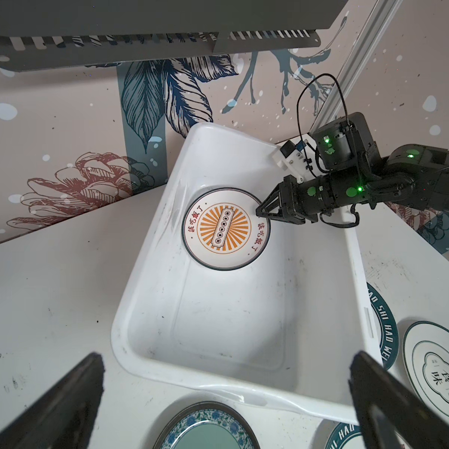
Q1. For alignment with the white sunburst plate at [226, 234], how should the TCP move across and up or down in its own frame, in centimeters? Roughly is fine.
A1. In the end effector's frame, pointing the fingers straight at the white sunburst plate at [226, 234] calls for a shift of 1 cm right and 17 cm down.

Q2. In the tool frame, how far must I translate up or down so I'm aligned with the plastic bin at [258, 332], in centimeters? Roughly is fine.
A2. In the tool frame, the vertical correction needed to align with the plastic bin at [258, 332] is 27 cm down.

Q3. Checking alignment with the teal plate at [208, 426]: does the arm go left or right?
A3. left

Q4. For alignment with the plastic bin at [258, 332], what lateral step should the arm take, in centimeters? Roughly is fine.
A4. 6 cm right, more or less.

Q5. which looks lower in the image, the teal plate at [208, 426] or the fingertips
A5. In the image, the teal plate at [208, 426] appears lower than the fingertips.

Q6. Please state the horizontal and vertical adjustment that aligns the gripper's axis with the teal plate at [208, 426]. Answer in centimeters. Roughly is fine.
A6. The sideways and vertical offset from the gripper's axis to the teal plate at [208, 426] is 2 cm left and 31 cm down.

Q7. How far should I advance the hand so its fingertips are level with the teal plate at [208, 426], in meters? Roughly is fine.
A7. 0.13 m.

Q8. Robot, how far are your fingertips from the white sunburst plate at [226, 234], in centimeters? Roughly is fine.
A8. The fingertips are 42 cm from the white sunburst plate at [226, 234].

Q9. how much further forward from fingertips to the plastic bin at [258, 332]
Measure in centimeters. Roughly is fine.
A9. 25 cm in the pointing direction.

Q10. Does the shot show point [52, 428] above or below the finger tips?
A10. Point [52, 428] appears below the finger tips in the shot.

